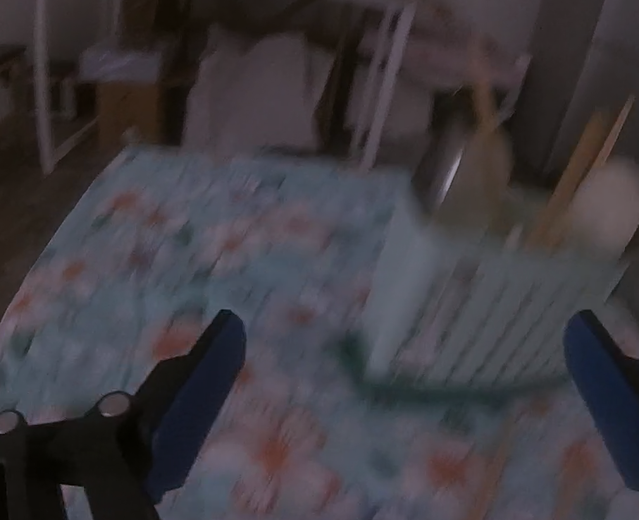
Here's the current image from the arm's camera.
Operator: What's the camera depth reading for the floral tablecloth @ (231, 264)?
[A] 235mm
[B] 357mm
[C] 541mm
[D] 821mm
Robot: B
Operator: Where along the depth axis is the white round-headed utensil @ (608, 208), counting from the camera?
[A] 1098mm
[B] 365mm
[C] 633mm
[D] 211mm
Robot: D
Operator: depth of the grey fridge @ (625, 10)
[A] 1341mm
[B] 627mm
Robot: A
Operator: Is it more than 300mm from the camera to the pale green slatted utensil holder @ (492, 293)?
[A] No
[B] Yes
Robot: A
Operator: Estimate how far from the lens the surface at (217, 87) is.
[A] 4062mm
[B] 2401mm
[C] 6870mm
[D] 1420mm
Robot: D
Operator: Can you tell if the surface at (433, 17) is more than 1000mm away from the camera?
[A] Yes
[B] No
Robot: A
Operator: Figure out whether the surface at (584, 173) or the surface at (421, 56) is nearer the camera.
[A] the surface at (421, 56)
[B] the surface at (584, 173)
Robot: B
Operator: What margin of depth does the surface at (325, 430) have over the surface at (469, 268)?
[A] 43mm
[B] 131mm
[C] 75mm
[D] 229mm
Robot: A
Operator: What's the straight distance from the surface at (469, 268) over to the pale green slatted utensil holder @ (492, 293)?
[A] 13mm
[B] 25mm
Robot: B
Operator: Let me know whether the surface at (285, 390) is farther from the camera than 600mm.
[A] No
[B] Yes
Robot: A
